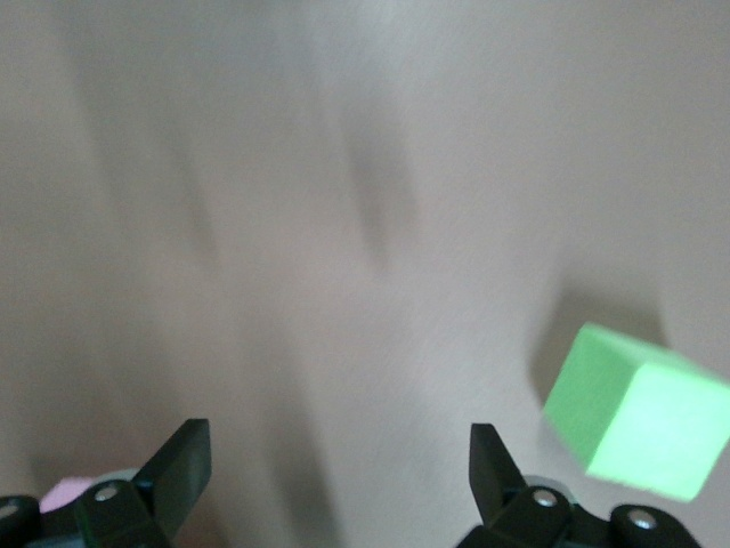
The spot at pixel x=260, y=331 has a depth from the camera of 26.1 cm.
Seen from the camera, the spot at pixel x=714, y=99 lies at a depth of 23.5 cm.
The distance from the camera to the spot at pixel x=370, y=99 comes out to 23.4 cm.
The depth of the spot at pixel x=451, y=226 is 24.8 cm.
The spot at pixel x=399, y=114 has a depth from the camera of 23.5 cm.
